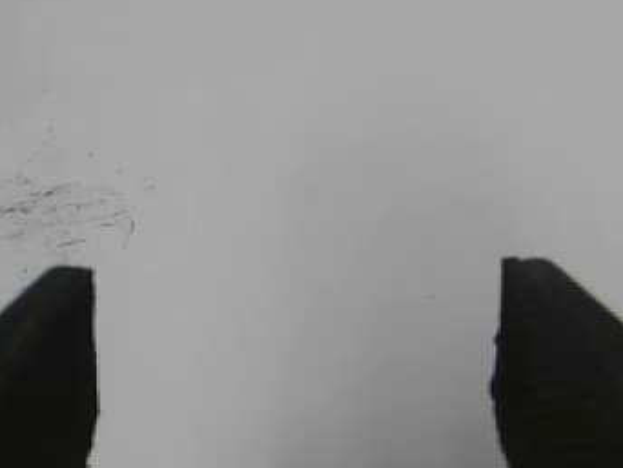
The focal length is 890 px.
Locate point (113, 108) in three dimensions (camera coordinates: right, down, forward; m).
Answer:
(-0.098, -0.062, 0.438)

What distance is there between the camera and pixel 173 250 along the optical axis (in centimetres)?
39.8

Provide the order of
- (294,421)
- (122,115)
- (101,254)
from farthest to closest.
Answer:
(122,115)
(101,254)
(294,421)

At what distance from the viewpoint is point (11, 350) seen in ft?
0.313

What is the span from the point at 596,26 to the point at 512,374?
1.267ft

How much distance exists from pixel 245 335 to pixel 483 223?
118 mm

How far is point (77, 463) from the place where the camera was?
115mm

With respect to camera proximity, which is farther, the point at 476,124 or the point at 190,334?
the point at 476,124

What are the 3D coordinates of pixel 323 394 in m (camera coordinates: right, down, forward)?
(0.005, 0.063, 0.365)

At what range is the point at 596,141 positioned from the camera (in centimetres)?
42.4

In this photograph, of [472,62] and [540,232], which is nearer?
[540,232]

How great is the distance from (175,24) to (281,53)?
60 millimetres

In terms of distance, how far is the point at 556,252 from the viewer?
0.396 m

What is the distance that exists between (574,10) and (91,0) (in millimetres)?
259

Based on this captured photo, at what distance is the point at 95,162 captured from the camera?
0.422 metres

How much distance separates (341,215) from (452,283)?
0.058 metres

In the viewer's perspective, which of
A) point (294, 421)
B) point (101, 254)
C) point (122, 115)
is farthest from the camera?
point (122, 115)

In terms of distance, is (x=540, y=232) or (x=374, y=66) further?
(x=374, y=66)

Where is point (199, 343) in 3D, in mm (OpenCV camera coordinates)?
(-46, 45, 377)

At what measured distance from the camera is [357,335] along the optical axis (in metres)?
0.377

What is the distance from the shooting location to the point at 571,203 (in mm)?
407

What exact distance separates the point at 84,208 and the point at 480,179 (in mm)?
182

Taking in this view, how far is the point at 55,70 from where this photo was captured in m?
0.450
